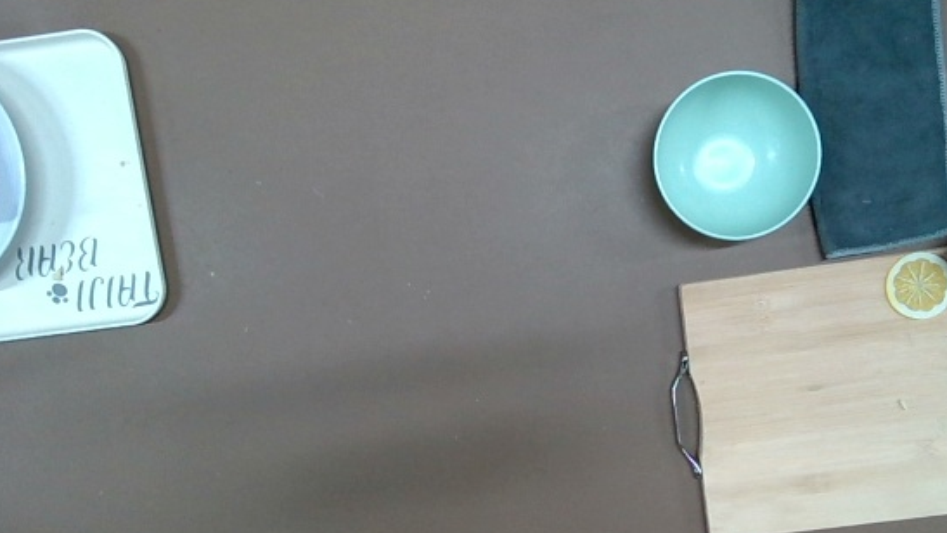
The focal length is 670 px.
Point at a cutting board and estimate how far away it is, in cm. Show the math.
Position in the image: (833, 400)
Edge pixels: (869, 259), (893, 519)
Size in pixels = √((893 - 869)² + (519 - 259)²) = 261 px
Physical size ≈ 23.6 cm
Depth = focal length · physical size / size in pixels = 670 · 23.6 / 261 = 60.6 cm
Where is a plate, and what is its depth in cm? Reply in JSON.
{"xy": [11, 186], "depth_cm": 59.6}
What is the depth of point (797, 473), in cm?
60.0
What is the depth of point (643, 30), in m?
0.576
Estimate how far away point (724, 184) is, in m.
0.579
